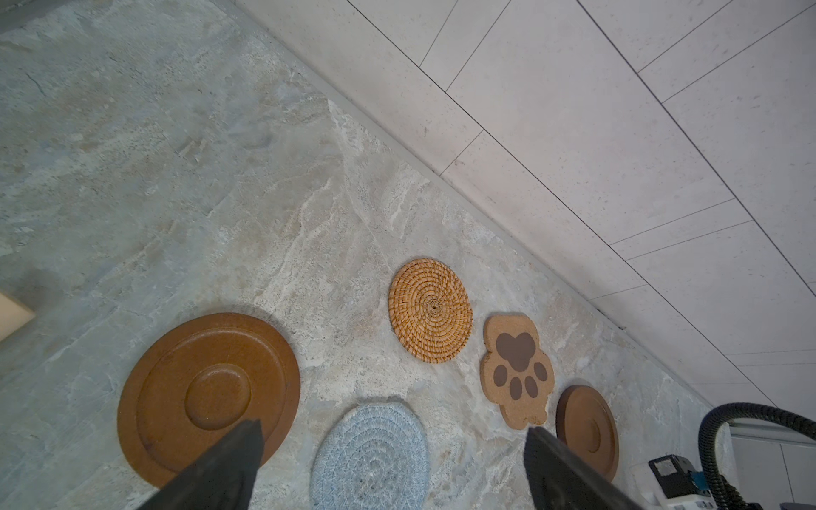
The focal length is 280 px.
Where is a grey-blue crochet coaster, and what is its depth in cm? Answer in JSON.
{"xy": [372, 466], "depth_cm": 23.9}
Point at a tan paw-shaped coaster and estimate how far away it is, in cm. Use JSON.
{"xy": [517, 369], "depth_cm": 34.2}
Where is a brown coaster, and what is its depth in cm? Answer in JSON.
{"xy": [216, 374], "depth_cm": 21.0}
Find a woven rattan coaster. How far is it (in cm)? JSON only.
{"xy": [429, 303], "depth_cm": 31.3}
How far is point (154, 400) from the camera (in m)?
0.190
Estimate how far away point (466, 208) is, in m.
0.391
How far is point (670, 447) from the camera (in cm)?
45.8
